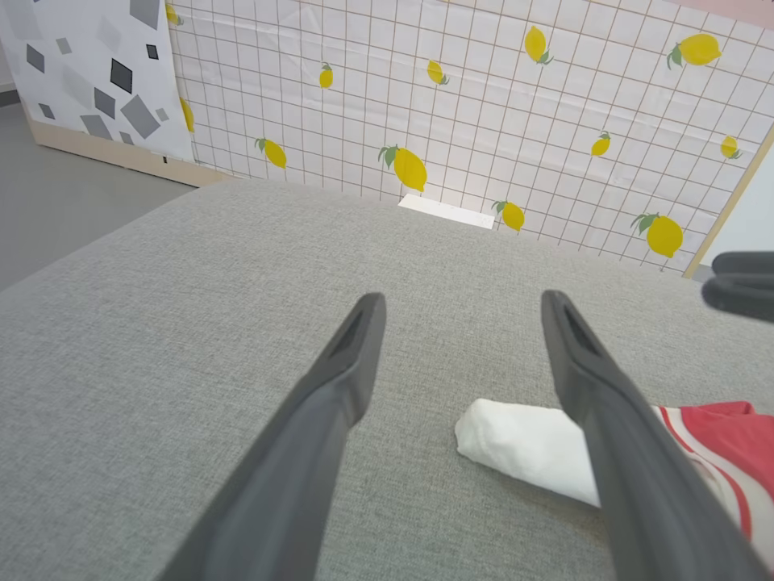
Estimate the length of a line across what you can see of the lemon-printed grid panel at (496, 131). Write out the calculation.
Actual size ~ 125.6 cm
Edge pixels: (196, 124), (763, 138)
Size in the image = sqrt((763 - 196)**2 + (138 - 124)**2) = 567 px
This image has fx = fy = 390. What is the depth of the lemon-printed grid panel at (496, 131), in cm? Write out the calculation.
Distance from the camera = focal length * actual size / size in the image = 390 * 125.6 / 567 = 86.4 cm
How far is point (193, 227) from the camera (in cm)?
34.0
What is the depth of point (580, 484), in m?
0.173
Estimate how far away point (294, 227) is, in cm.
35.2
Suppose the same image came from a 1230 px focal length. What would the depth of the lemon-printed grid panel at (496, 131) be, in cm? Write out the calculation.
Distance from the camera = focal length * actual size / size in the image = 1230 * 125.6 / 567 = 272.5 cm
